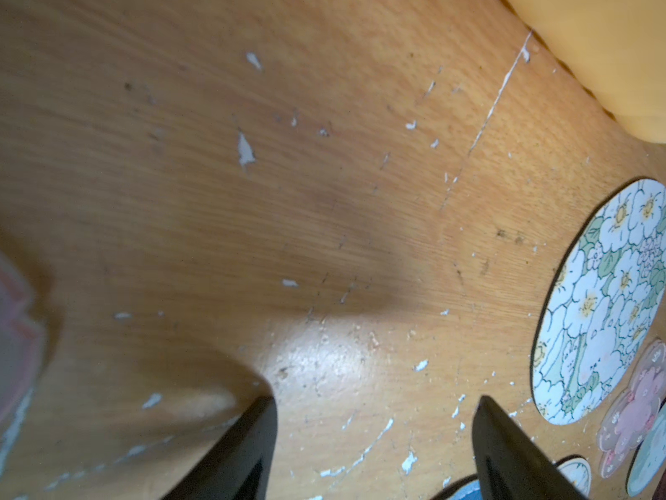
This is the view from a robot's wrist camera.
Hit the pink blossom coaster at (631, 414) from its right side, as seen in the image: would it move toward the picture's middle?
A) no
B) yes
B)
Splitting the photo down the middle, which half would be wrong to throw away if the floral coaster at (609, 287) is needed, right or left?
A) left
B) right
B)
